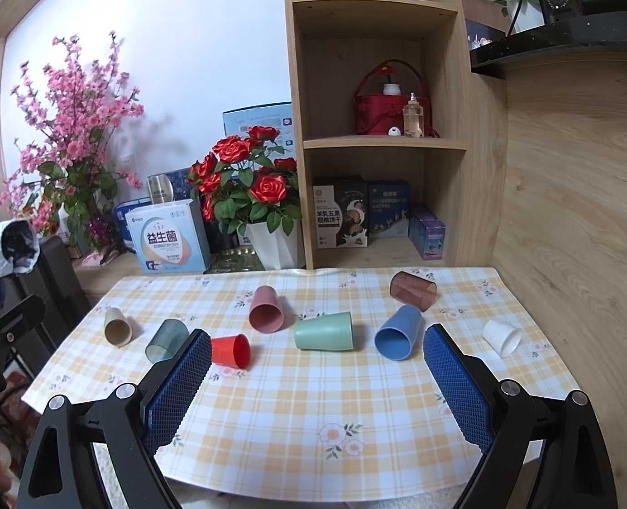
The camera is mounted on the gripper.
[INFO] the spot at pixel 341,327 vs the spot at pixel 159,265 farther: spot at pixel 159,265
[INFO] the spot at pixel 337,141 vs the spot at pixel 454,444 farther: spot at pixel 337,141
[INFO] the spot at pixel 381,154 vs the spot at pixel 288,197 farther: spot at pixel 381,154
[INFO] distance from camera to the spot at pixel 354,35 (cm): 72.0
